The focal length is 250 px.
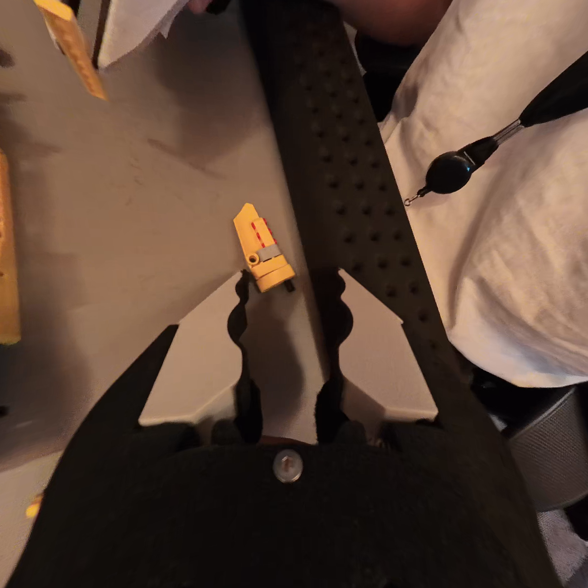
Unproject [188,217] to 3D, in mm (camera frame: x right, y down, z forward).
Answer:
(-68, -49, 159)

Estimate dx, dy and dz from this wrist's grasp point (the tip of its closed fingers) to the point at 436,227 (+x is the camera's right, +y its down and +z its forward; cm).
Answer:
(13.5, -4.8, 8.1)

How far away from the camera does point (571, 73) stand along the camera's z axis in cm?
13.6

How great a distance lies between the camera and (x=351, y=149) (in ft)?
0.649

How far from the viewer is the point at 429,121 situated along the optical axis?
0.217 metres

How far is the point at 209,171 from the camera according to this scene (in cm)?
17.2

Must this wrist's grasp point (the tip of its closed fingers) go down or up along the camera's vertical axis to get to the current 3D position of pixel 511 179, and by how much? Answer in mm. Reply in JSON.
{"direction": "up", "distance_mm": 71}

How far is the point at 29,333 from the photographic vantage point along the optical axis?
119mm

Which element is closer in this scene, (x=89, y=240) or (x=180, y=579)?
(x=180, y=579)

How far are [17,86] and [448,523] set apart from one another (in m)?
0.265

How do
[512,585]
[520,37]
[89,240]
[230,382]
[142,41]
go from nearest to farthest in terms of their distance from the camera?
[512,585]
[230,382]
[142,41]
[89,240]
[520,37]

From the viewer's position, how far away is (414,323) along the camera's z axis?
0.175m

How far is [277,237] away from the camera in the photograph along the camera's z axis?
0.179m

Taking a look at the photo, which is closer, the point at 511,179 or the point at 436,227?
the point at 511,179

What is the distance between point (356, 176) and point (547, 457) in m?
0.331

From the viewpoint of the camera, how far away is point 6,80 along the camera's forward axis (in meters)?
0.141

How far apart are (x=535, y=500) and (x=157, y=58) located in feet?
1.624

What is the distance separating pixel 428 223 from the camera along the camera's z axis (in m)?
0.236

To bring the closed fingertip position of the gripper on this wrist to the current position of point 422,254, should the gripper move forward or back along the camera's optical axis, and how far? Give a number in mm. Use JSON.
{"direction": "forward", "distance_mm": 91}

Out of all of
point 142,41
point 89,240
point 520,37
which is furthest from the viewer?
point 520,37

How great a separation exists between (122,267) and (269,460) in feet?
0.449

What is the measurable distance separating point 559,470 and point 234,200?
39.7 cm

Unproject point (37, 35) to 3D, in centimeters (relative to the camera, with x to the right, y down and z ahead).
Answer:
(-15.9, -16.0, 15.3)

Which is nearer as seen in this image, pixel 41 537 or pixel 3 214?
pixel 41 537

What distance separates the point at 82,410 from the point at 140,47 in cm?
16.3

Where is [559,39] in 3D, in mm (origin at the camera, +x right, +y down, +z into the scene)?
(171, -164, 159)

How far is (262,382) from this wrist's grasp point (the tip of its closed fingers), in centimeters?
7.1
